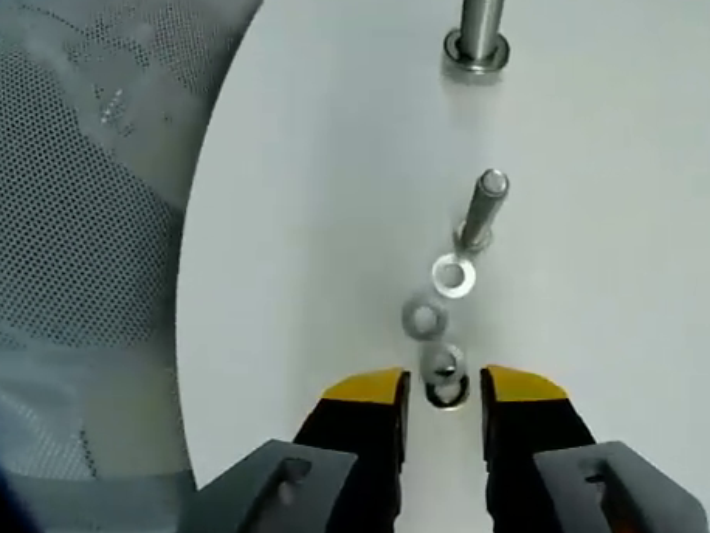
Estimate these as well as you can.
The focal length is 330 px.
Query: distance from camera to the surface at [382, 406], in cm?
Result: ~8.7 cm
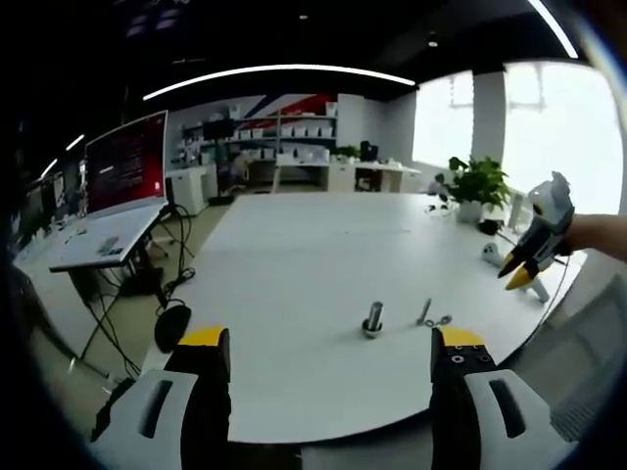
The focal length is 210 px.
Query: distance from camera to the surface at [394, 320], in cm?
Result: ~36.1 cm
